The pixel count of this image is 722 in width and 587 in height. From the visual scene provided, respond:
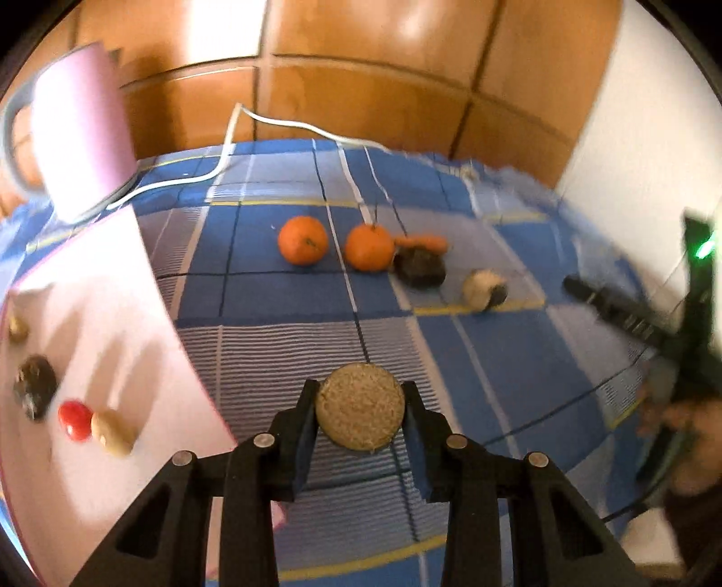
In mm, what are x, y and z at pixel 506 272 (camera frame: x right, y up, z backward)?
(164, 46, -275)

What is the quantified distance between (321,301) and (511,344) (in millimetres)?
160

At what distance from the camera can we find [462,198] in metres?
0.353

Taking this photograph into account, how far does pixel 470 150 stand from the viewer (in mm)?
493

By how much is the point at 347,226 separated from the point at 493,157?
0.488m

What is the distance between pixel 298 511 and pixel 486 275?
0.218m

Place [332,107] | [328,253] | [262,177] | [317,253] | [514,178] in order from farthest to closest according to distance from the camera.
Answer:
[514,178]
[332,107]
[262,177]
[328,253]
[317,253]

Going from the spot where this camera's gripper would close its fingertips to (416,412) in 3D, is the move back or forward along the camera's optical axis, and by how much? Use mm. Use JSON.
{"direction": "back", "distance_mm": 38}

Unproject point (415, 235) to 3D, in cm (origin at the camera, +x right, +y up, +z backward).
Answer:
(6.0, 8.4, -28.1)

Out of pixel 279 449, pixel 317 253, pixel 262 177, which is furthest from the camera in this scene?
pixel 262 177

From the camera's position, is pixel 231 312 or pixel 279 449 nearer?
pixel 279 449

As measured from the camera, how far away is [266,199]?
10.80 inches

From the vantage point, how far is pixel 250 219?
0.815 feet

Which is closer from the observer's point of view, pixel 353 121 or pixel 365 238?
pixel 365 238

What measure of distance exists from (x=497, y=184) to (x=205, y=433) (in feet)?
1.923

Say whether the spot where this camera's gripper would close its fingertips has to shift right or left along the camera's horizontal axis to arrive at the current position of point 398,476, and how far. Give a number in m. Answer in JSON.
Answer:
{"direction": "right", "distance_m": 0.021}

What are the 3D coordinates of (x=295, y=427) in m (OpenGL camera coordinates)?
(-0.020, -0.037, -0.083)

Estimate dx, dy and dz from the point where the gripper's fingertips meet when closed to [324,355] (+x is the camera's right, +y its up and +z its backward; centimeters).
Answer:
(-2.1, 0.9, -4.3)

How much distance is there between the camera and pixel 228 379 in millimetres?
148

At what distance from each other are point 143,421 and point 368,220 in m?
0.269

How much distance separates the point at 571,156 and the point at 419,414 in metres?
0.864

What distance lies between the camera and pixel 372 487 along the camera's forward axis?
0.124 m

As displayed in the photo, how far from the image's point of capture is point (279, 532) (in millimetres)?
101

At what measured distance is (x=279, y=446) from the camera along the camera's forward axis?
0.074m

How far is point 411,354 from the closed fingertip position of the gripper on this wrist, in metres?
0.066

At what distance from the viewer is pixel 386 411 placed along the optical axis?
9.8cm

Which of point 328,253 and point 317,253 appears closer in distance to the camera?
point 317,253
